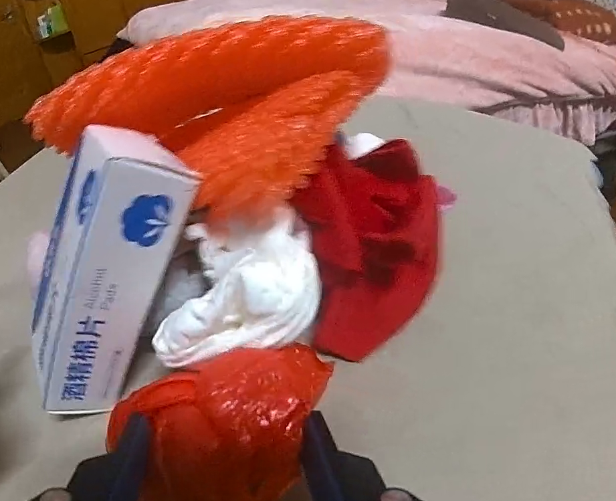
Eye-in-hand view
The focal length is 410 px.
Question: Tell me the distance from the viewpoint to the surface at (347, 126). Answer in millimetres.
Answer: 343

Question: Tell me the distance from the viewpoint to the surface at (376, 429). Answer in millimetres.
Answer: 137

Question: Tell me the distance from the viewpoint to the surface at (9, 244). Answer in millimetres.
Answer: 254

